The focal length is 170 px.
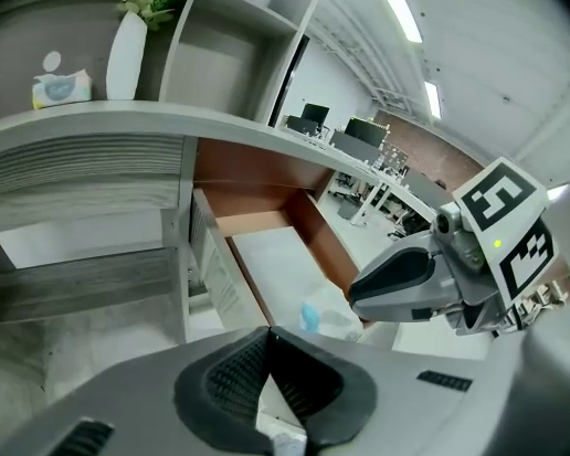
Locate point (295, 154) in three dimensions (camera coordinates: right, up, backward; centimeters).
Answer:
(0.9, 6.2, -13.5)

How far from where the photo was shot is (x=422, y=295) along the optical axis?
0.112 metres

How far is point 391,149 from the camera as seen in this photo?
1.991 meters

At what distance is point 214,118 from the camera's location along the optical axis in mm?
85

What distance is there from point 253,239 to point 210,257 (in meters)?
0.079

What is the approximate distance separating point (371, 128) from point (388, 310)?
2.671 meters

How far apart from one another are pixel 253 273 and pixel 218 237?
0.066m

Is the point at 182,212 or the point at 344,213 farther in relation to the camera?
the point at 344,213

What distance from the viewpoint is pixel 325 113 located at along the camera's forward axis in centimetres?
261.2

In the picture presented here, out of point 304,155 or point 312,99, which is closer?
point 304,155

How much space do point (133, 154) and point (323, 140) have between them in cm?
304.1

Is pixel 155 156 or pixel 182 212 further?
pixel 182 212

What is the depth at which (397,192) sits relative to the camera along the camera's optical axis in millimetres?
1847

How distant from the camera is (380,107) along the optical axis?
4.338m

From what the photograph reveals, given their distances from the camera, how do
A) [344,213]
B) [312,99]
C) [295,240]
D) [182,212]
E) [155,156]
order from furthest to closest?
[312,99]
[344,213]
[295,240]
[182,212]
[155,156]

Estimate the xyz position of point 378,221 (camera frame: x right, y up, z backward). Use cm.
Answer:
(189.5, 16.4, -321.2)

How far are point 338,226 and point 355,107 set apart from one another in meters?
3.965

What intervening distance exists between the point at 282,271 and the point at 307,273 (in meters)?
0.044

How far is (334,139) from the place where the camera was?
2440mm

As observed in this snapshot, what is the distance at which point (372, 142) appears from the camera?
208.0cm

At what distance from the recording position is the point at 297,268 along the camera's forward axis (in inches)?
8.81

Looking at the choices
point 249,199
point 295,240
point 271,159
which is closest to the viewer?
point 271,159

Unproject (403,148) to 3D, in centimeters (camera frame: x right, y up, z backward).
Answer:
(349.6, 240.0, -425.9)
